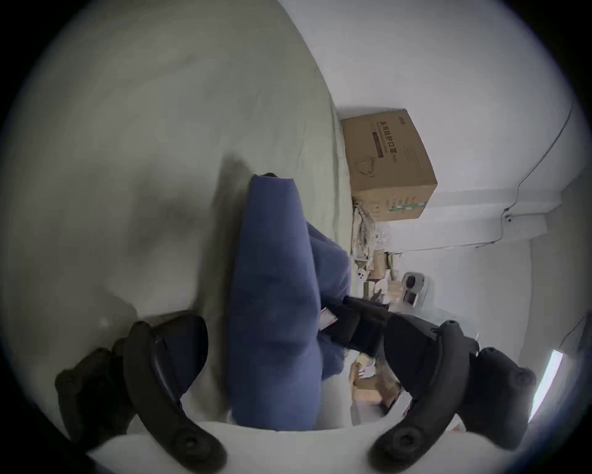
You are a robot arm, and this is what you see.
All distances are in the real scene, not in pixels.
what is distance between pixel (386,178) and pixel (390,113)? about 54.8 cm
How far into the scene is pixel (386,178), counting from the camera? about 81.4 cm
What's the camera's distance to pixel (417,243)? about 275.8 cm
